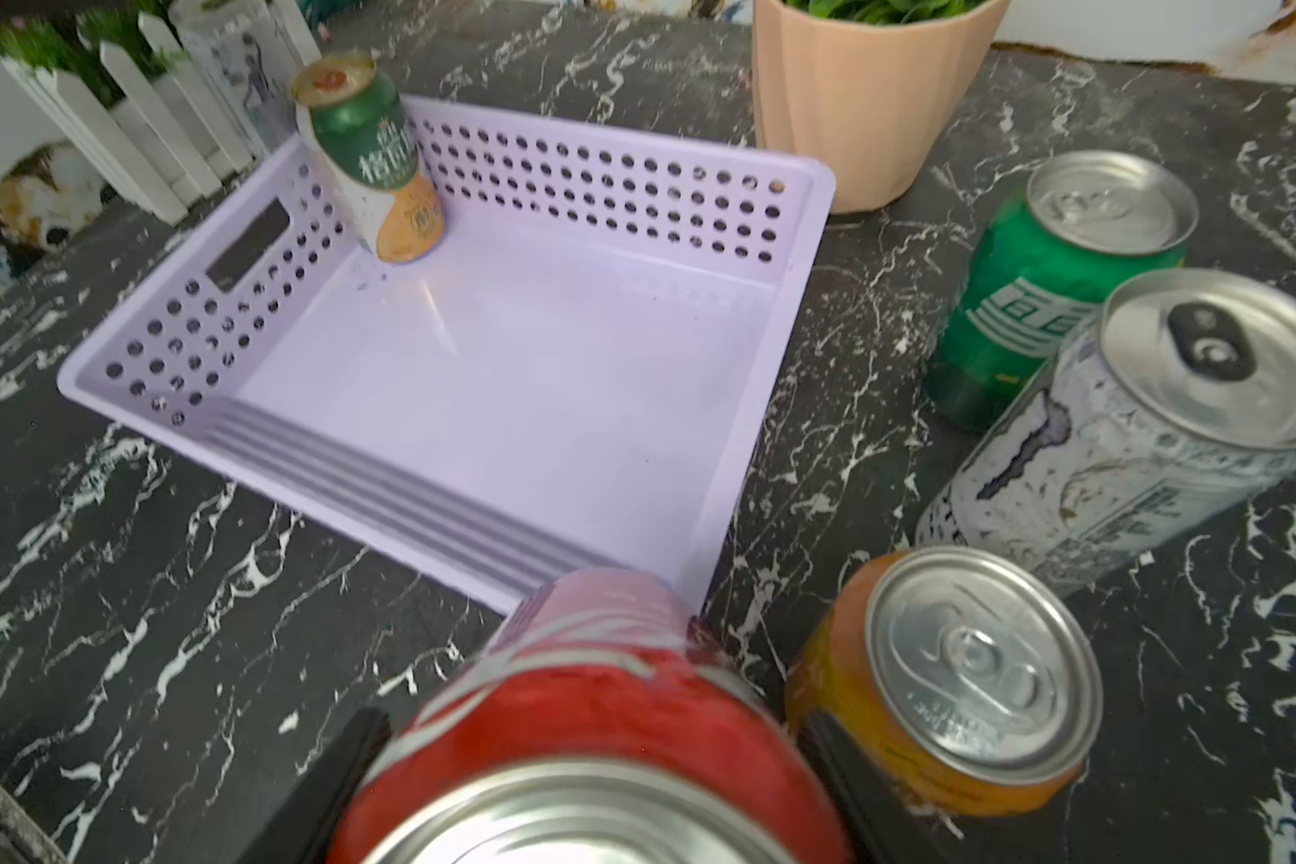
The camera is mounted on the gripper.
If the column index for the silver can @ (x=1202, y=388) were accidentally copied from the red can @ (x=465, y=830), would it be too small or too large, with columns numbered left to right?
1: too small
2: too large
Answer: 1
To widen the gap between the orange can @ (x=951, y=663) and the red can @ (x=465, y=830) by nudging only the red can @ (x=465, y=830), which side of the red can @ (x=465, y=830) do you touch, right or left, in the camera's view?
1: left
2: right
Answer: 2
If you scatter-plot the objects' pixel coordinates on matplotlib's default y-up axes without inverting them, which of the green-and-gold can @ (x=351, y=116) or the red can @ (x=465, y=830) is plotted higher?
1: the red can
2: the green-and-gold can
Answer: 1
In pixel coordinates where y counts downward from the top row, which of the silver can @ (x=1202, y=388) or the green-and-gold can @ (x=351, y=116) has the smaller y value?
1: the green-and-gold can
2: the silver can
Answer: 1
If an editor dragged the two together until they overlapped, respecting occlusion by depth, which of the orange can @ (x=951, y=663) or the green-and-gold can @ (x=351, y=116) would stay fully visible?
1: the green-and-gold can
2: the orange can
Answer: 2
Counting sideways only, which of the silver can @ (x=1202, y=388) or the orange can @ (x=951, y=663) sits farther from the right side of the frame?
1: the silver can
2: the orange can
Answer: 2
